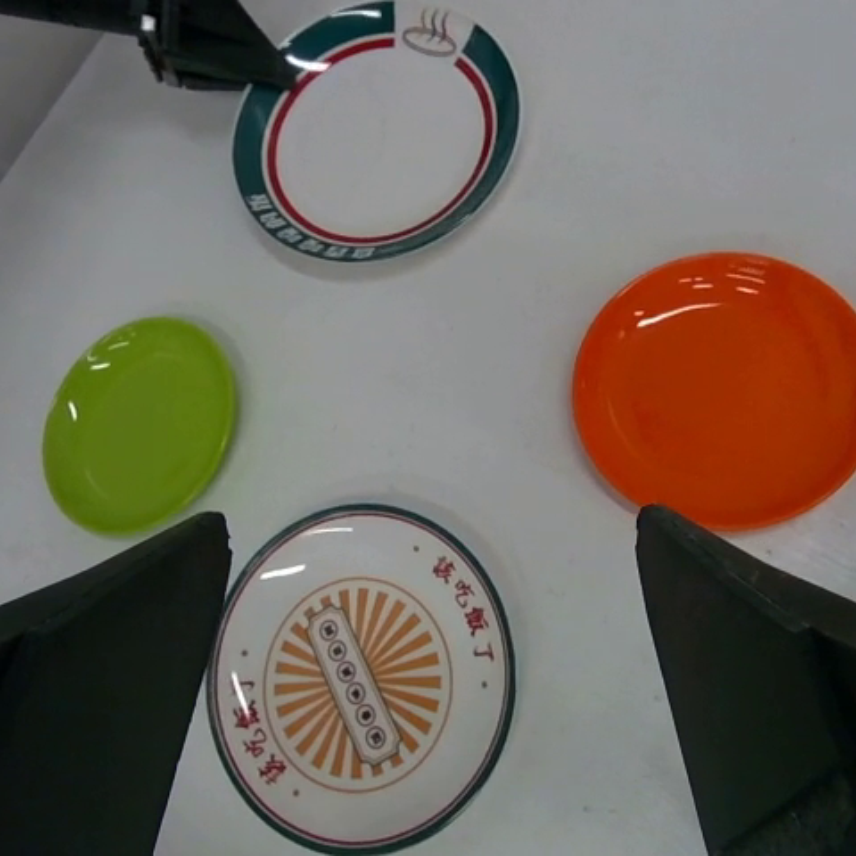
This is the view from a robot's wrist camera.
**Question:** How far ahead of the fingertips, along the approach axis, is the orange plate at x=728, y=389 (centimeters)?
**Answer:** Approximately 17.3cm.

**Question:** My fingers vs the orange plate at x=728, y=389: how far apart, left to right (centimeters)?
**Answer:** Looks like 14.9cm right.

